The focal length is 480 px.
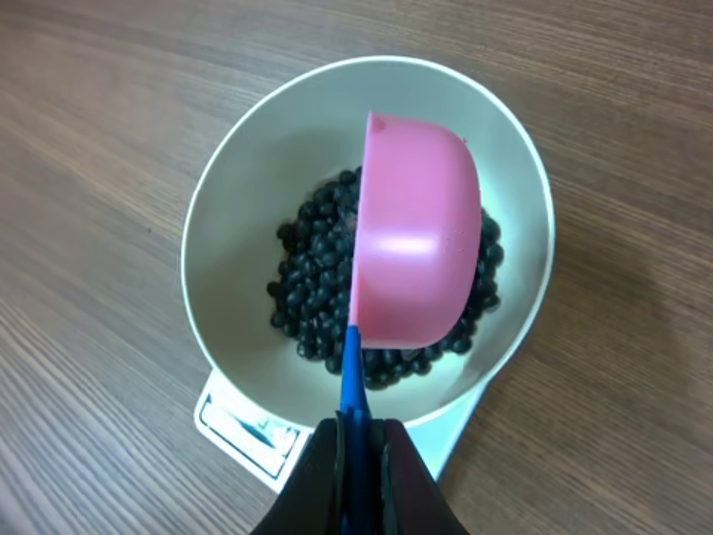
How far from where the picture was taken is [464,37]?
32.2 cm

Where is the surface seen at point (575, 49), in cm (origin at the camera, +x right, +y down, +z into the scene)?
(13.6, -13.5, 29.4)

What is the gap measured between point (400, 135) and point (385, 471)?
0.303 ft

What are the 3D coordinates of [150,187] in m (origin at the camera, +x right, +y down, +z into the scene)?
(-0.164, -0.063, 0.386)

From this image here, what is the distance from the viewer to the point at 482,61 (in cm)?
31.4

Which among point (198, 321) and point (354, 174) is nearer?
point (198, 321)

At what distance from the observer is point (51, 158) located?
17.06 inches

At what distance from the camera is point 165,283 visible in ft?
1.185

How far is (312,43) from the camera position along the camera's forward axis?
0.363m

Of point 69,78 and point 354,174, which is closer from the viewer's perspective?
point 354,174

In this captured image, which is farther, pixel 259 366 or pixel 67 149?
pixel 67 149

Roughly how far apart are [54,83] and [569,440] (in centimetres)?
51.9

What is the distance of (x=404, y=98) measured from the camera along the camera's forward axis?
9.09 inches

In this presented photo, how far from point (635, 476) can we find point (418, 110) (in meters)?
0.213

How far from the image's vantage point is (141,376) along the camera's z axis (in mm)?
352

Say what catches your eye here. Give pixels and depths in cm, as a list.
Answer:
- bowl (214, 208): 24.5 cm
- beans (309, 290): 26.2 cm
- pink scoop (412, 237): 12.5 cm

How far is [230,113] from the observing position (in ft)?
1.231

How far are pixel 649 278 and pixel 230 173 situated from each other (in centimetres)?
22.8
